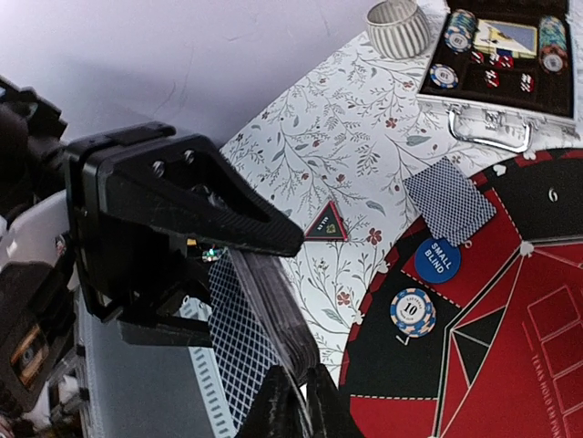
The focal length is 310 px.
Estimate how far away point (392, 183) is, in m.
0.357
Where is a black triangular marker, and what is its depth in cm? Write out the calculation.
Position in the image: (326, 223)
Edges: (326, 203), (326, 241)
Size in the image = 241 - 203 = 38 px
Real size ≈ 4.9 cm
Distance from the camera = focal length × real size / size in the image = 310 × 4.9 / 38 = 40.0 cm
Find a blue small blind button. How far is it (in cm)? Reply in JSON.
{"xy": [437, 260], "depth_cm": 28.6}
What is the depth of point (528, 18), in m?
0.292
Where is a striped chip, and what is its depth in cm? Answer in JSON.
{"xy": [413, 311], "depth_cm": 26.3}
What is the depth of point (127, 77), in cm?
47.4
